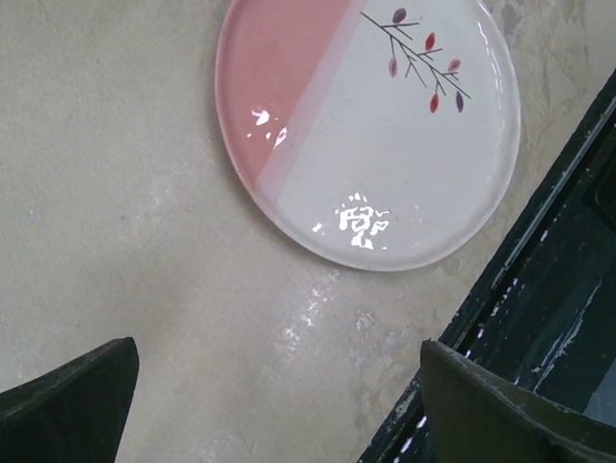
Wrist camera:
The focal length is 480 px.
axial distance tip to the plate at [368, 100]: 19.8 cm.
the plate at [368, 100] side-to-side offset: 5.0 cm right.
